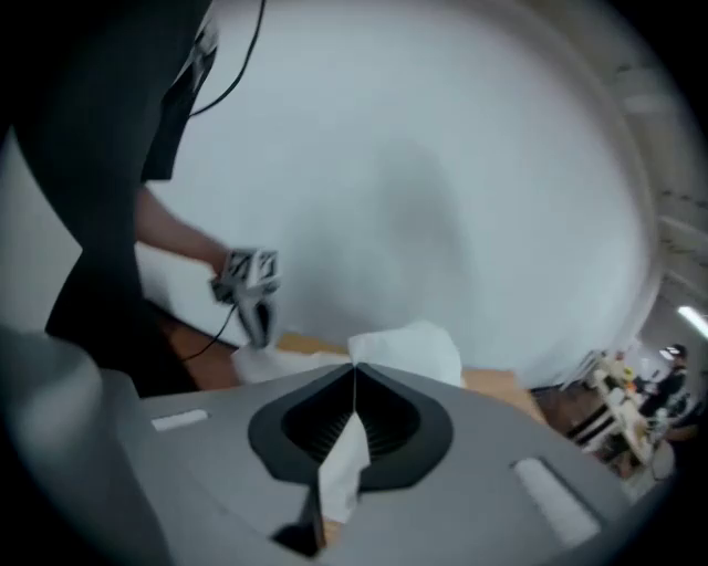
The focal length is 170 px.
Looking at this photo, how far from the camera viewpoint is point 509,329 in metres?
0.79

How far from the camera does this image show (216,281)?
297 mm

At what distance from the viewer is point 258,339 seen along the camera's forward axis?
0.941ft
